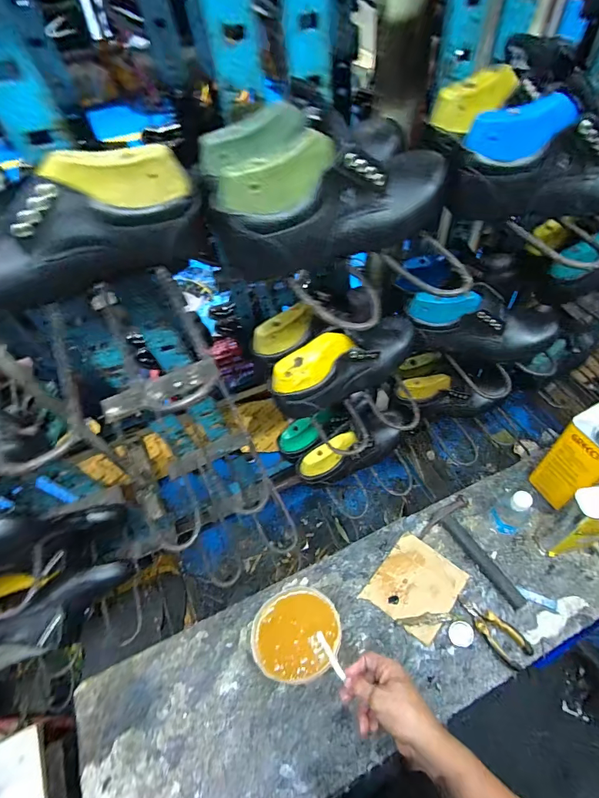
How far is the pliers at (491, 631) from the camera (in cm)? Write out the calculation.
Opposite edges: (458, 602), (524, 668)
Physical span across the view ~ 17.2 cm
Span in pixels = sqrt((524 - 458)**2 + (668 - 602)**2) = 93 px
Focal length ~ 380 px
Depth = focal length * physical span / span in pixels = 380 * 17.2 / 93 = 70.3 cm
